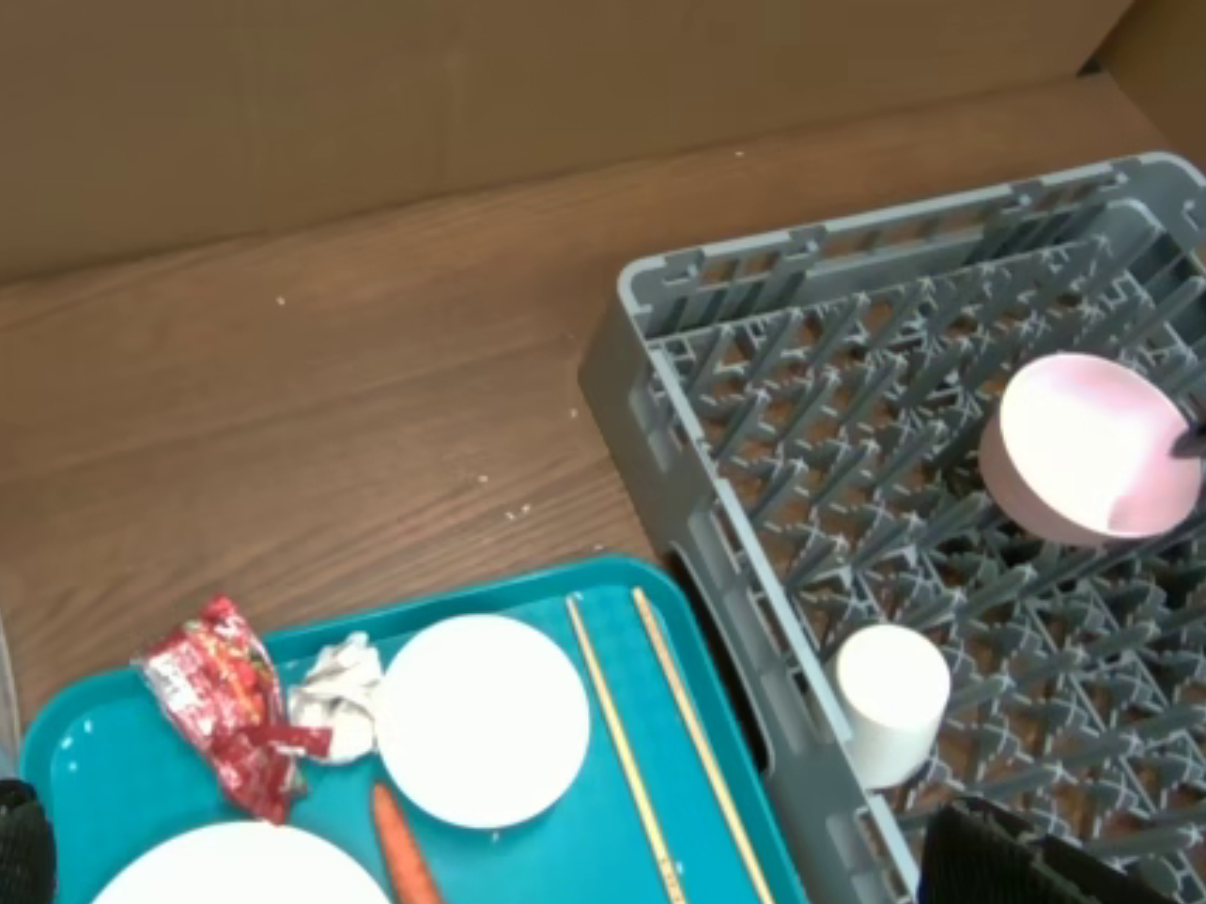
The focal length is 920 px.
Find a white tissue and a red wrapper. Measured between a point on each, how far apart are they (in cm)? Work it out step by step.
White tissue: at (336, 685), depth ≈ 52.6 cm
Red wrapper: at (232, 713), depth ≈ 52.2 cm
Gap in the image plane ≈ 6.1 cm
Depth gap = 52.6 − 52.2 = 0.4 cm
Straight-line distance = √(gap in the image plane² + depth gap²) = √(6.1² + 0.4²) = 6.1 cm
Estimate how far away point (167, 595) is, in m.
0.578
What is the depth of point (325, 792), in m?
0.530
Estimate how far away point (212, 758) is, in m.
0.511
